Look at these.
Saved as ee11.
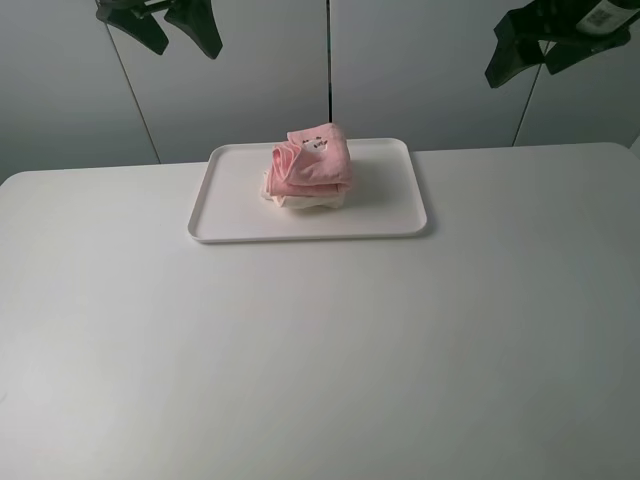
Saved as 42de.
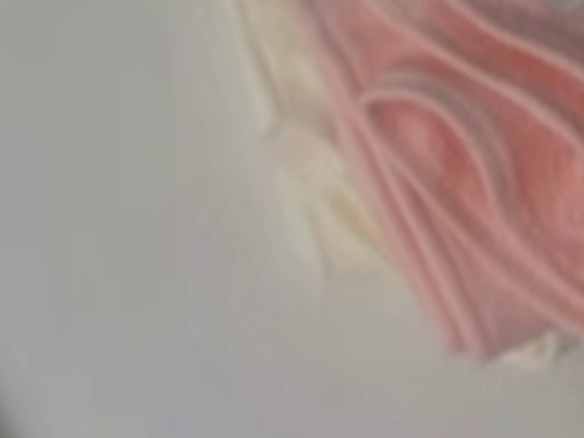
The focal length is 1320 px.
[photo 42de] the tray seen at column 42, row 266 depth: 385 mm
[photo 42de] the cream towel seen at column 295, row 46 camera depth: 372 mm
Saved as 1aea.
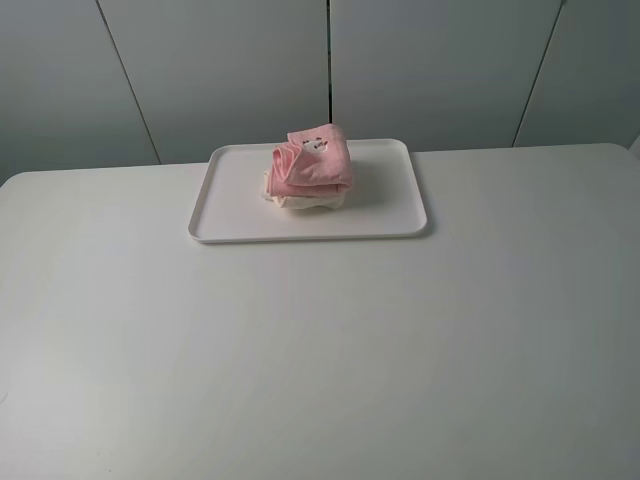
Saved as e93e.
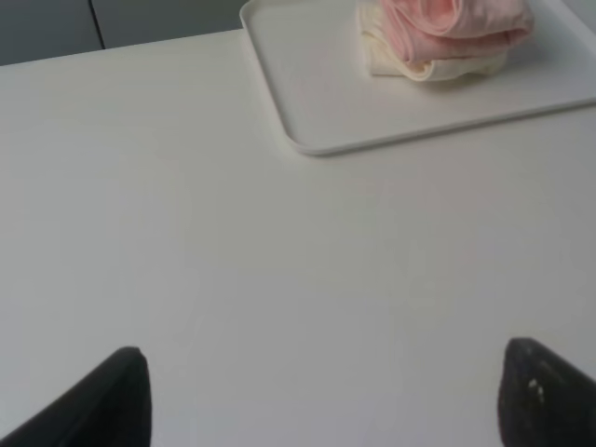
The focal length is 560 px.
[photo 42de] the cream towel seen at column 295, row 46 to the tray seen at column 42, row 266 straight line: 97 mm
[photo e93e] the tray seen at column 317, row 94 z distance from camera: 559 mm
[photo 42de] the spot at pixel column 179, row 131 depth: 393 mm
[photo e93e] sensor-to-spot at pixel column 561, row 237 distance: 456 mm
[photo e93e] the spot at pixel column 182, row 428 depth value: 347 mm
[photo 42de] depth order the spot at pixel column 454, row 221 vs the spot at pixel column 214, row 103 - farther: The spot at pixel column 214, row 103
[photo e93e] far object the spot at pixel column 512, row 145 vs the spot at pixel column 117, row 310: The spot at pixel column 512, row 145
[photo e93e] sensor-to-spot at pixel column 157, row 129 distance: 518 mm
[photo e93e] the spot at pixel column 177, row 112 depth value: 534 mm
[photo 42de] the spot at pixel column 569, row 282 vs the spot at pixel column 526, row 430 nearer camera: The spot at pixel column 569, row 282
